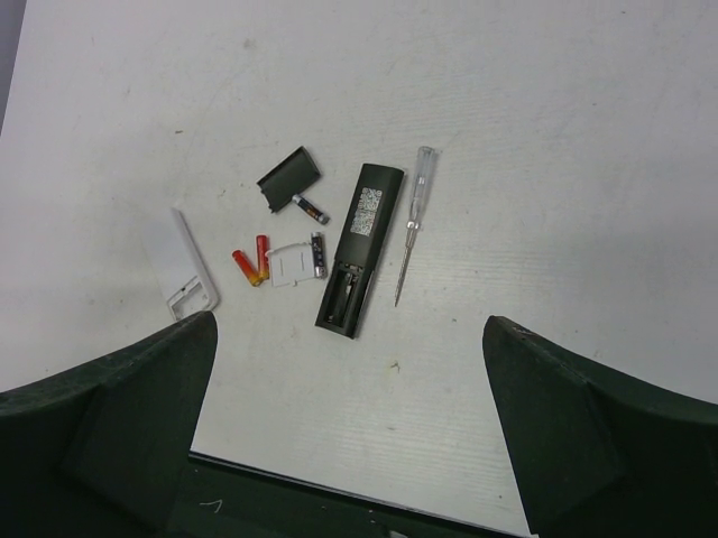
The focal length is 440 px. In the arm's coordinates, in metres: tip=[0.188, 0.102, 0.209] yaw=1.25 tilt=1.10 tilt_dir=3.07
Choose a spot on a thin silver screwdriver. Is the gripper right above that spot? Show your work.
Thin silver screwdriver: at (427, 156)
Going straight down, the gripper lands at: (470, 337)
Error right in the picture: about -0.030 m
Error up in the picture: about 0.152 m
Picture right, in the arm's axes = (cos(yaw), sin(yaw)) = (cos(1.25), sin(1.25)) = (0.315, 0.949)
Picture up, in the arm's axes = (-sin(yaw), cos(yaw)) = (-0.949, 0.315)
Move = error right * picture right + error up * picture up = -0.030 * (0.315, 0.949) + 0.152 * (-0.949, 0.315) = (-0.154, 0.019) m
Goal = tip + move = (0.188, 0.102) + (-0.154, 0.019) = (0.034, 0.121) m
Length of the move = sqrt((-0.154)^2 + 0.019^2) = 0.155 m
Lined up (within 0.02 m)? 0.155 >= 0.02, so no
